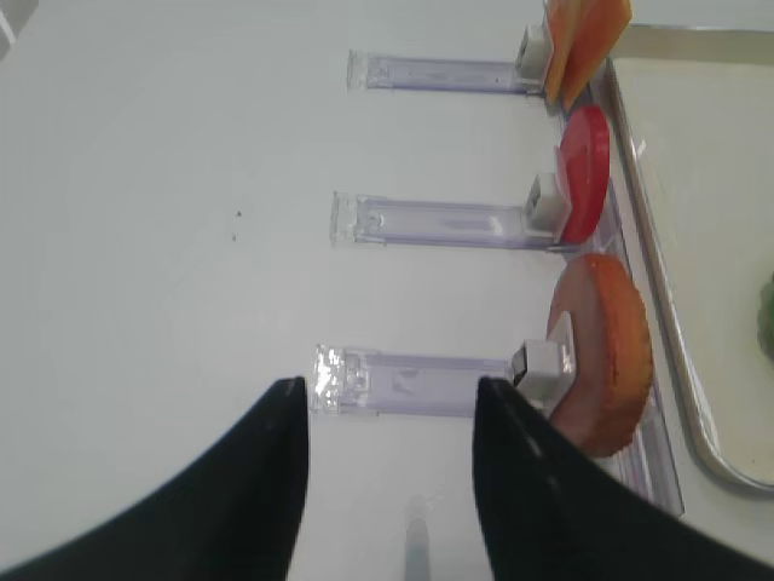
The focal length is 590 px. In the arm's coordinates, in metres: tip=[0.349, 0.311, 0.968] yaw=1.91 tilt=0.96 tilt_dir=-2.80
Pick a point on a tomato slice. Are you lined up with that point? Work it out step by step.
Tomato slice: at (584, 150)
Going straight down, the gripper lands at: (393, 551)
Gap right in the image: about 0.112 m
Gap up in the image: about 0.193 m
Image right, in the arm's axes = (cos(yaw), sin(yaw)) = (cos(1.91), sin(1.91)) = (-0.333, 0.943)
Image up, in the arm's axes = (-sin(yaw), cos(yaw)) = (-0.943, -0.333)
Move = gap right * image right + gap up * image up = 0.112 * (-0.333, 0.943) + 0.193 * (-0.943, -0.333) = (-0.219, 0.041) m
New position = tip + move = (0.349, 0.311) + (-0.219, 0.041) = (0.130, 0.352) m
Distance to move = sqrt((-0.219)^2 + 0.041^2) = 0.223 m
Lined up (within 0.02 m)? 0.223 >= 0.02, so no
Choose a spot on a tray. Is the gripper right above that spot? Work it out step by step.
Tray: at (699, 168)
Going straight down, the gripper lands at: (393, 551)
Gap right in the image: about 0.222 m
Gap up in the image: about 0.245 m
Image right, in the arm's axes = (cos(yaw), sin(yaw)) = (cos(1.91), sin(1.91)) = (-0.333, 0.943)
Image up, in the arm's axes = (-sin(yaw), cos(yaw)) = (-0.943, -0.333)
Move = gap right * image right + gap up * image up = 0.222 * (-0.333, 0.943) + 0.245 * (-0.943, -0.333) = (-0.305, 0.128) m
New position = tip + move = (0.349, 0.311) + (-0.305, 0.128) = (0.044, 0.439) m
Distance to move = sqrt((-0.305)^2 + 0.128^2) = 0.331 m
Lined up (within 0.02 m)? 0.331 >= 0.02, so no
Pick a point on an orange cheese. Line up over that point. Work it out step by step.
Orange cheese: at (606, 18)
Going straight down, the gripper lands at: (393, 551)
Gap right in the image: about 0.141 m
Gap up in the image: about 0.295 m
Image right, in the arm's axes = (cos(yaw), sin(yaw)) = (cos(1.91), sin(1.91)) = (-0.333, 0.943)
Image up, in the arm's axes = (-sin(yaw), cos(yaw)) = (-0.943, -0.333)
Move = gap right * image right + gap up * image up = 0.141 * (-0.333, 0.943) + 0.295 * (-0.943, -0.333) = (-0.325, 0.035) m
New position = tip + move = (0.349, 0.311) + (-0.325, 0.035) = (0.024, 0.346) m
Distance to move = sqrt((-0.325)^2 + 0.035^2) = 0.327 m
Already lined up (within 0.02 m)? 0.327 >= 0.02, so no
